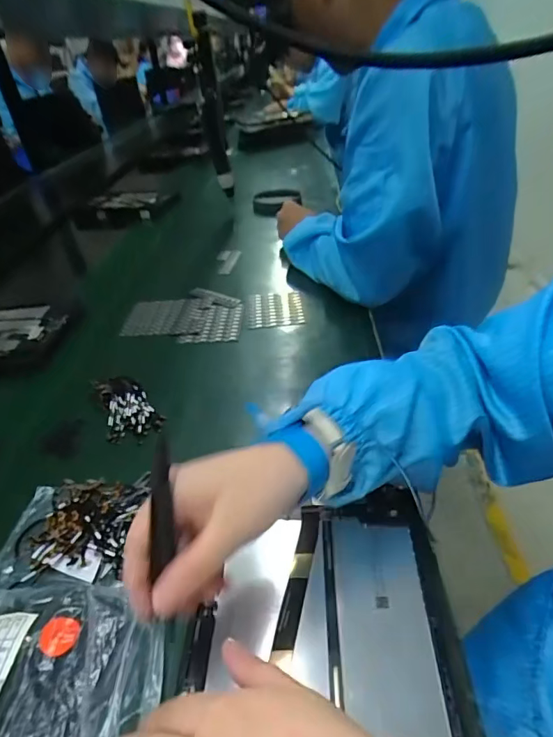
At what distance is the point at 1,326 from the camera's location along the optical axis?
0.673 meters

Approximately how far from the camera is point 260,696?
0.200 meters

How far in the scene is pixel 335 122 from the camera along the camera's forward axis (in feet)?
6.010

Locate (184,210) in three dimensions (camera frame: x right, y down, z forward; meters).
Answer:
(-0.220, -0.378, 1.105)

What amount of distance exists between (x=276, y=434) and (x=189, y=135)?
6.293 feet

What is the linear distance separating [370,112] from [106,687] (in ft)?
1.830

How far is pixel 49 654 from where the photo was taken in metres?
0.295

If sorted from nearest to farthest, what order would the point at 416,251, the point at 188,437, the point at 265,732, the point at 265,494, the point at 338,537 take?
the point at 265,732, the point at 265,494, the point at 338,537, the point at 188,437, the point at 416,251

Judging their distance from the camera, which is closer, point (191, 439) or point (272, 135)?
point (191, 439)

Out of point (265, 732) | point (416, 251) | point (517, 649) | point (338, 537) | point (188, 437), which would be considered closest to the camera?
point (265, 732)

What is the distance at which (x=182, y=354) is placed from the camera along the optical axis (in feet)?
1.932

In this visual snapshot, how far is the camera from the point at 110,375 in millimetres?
560

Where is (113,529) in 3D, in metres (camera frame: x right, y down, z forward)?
(-0.134, 0.132, 0.377)

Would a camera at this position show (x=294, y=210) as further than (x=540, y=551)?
No

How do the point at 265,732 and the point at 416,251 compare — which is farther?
the point at 416,251

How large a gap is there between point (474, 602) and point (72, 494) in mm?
918

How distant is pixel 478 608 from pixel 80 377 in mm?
929

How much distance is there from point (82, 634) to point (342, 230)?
1.674ft

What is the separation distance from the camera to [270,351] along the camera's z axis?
587 millimetres

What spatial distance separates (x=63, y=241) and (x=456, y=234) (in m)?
1.487

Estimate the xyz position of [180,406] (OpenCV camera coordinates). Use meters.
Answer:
(-0.105, 0.041, 0.502)

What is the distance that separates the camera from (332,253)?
0.597 meters

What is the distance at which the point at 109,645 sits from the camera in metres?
0.290
